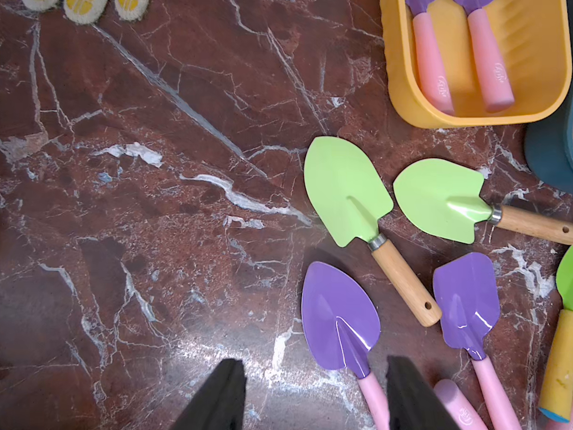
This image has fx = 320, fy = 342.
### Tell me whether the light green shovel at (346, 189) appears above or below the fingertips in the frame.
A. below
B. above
B

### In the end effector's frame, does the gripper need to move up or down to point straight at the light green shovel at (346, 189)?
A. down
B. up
A

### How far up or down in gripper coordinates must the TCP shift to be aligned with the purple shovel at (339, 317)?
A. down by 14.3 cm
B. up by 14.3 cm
A

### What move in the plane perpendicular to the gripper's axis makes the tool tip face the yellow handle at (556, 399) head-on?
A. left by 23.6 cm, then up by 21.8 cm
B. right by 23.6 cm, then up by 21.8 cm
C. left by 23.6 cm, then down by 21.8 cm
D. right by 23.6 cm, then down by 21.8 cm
D

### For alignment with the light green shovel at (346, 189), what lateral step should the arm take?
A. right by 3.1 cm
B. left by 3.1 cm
A

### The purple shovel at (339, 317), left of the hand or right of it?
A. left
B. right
B

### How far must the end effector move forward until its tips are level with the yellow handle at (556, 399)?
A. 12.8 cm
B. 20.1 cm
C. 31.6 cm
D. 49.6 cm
A

